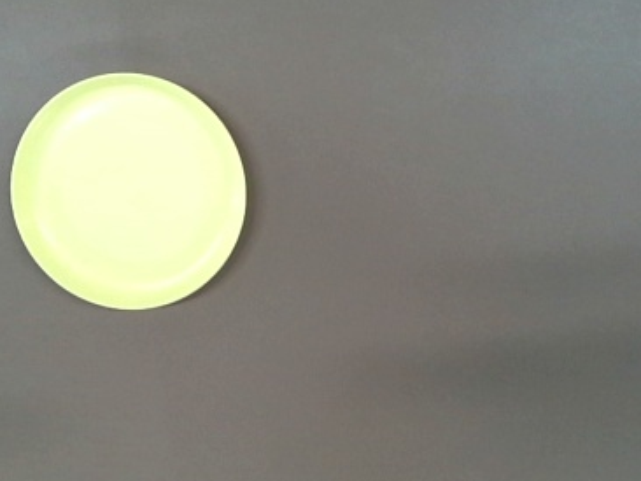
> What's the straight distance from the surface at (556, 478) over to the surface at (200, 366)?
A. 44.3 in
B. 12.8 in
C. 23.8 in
B
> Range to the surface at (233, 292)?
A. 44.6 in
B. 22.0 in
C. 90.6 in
B
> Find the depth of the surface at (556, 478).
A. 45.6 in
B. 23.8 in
B
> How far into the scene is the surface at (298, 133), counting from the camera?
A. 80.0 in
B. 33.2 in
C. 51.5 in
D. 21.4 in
D
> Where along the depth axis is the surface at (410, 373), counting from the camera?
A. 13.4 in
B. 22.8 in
B
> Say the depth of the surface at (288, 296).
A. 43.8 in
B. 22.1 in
B
